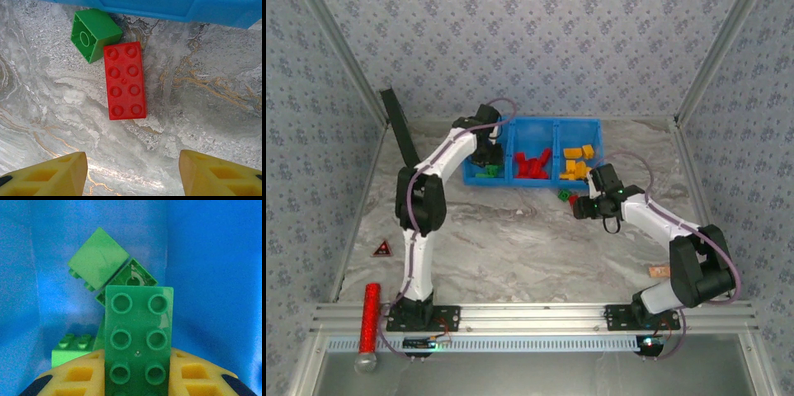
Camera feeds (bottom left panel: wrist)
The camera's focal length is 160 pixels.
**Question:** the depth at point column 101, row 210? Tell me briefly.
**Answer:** It's 14.9 cm away.

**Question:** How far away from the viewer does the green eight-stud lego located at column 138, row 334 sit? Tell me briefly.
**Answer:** Around 7.5 cm.

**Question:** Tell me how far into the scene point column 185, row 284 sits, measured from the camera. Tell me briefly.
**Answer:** It's 12.0 cm away.

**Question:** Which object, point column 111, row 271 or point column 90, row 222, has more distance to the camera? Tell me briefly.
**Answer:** point column 90, row 222

